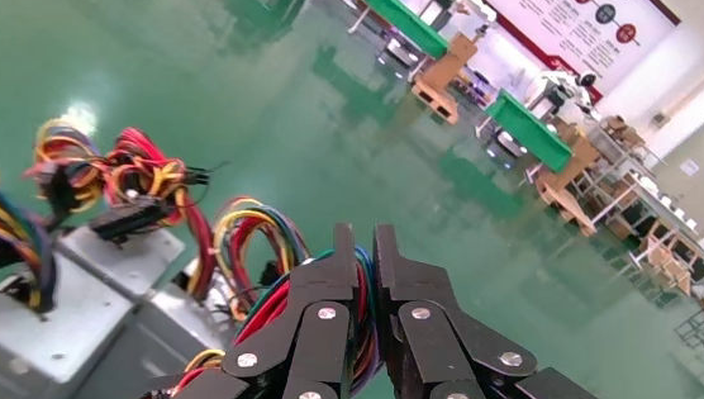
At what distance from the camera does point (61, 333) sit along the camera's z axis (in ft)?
1.02

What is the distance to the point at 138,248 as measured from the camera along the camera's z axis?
0.40 metres

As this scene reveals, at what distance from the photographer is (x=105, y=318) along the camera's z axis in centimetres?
34.2

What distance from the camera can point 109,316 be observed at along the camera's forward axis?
1.133ft

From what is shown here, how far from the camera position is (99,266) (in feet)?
1.20

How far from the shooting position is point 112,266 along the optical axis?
0.37 m

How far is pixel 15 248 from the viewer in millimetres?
293

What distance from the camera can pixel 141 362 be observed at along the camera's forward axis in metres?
0.39
